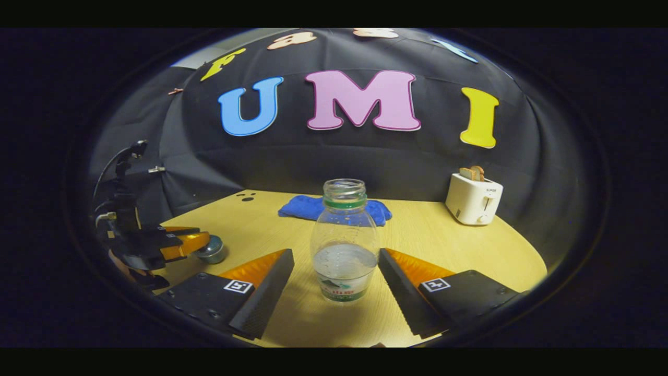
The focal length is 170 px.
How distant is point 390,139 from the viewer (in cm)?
50.4

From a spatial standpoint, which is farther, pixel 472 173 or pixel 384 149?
pixel 384 149

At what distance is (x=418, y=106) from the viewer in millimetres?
433

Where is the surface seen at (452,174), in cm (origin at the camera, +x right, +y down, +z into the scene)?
(43.2, -7.5, 49.4)

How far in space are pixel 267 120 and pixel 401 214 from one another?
615 millimetres

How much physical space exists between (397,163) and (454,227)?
1.008 feet

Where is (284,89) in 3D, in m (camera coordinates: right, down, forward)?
(-0.193, -0.441, 0.489)

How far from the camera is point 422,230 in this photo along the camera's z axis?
389 mm

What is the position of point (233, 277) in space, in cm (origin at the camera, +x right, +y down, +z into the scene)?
(-7.4, 7.0, 8.8)

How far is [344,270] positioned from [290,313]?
5.51 inches

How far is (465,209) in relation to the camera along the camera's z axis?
1.203 ft

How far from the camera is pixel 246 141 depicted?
1.983ft

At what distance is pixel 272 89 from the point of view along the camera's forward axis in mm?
491

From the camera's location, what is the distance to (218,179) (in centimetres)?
68.2

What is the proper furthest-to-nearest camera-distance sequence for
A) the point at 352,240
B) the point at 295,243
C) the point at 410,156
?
the point at 410,156 > the point at 295,243 > the point at 352,240

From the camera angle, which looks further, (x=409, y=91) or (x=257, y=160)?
(x=257, y=160)

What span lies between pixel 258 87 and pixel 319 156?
0.435 metres

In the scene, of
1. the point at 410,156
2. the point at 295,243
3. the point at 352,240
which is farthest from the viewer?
the point at 410,156

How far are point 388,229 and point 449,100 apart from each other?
21.54 inches

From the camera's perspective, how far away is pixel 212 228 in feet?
1.366

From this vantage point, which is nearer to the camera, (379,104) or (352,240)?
(352,240)

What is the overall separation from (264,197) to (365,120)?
21.18 inches

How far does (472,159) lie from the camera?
0.446 m
